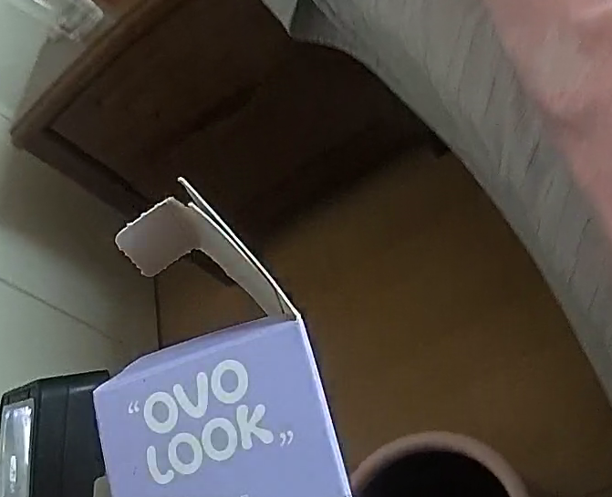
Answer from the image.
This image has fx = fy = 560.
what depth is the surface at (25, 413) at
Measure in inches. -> The surface at (25, 413) lies at roughly 6.8 in from the camera.
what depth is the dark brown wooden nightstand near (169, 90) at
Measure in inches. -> The dark brown wooden nightstand near (169, 90) lies at roughly 29.0 in from the camera.
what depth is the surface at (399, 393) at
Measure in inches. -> The surface at (399, 393) lies at roughly 28.5 in from the camera.
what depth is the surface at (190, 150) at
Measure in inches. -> The surface at (190, 150) lies at roughly 32.1 in from the camera.
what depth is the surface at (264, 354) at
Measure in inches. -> The surface at (264, 354) lies at roughly 3.0 in from the camera.
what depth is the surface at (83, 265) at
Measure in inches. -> The surface at (83, 265) lies at roughly 39.2 in from the camera.
